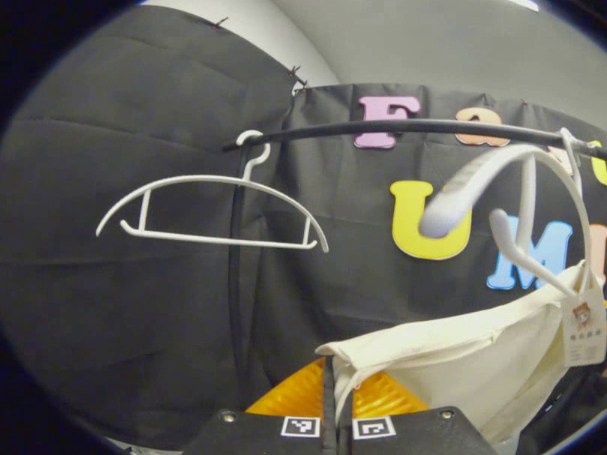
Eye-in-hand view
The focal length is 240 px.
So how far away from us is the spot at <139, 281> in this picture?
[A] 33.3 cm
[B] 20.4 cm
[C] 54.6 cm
[C]
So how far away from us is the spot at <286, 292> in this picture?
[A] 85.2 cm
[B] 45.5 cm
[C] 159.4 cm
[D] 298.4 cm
[A]
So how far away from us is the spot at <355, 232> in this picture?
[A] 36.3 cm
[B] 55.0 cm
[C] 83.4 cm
[C]
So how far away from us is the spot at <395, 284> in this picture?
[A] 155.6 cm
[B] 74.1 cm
[B]
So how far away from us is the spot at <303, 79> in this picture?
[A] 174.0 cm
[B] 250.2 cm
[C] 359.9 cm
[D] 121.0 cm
[D]
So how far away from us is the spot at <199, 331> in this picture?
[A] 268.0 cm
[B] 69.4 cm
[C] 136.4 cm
[B]
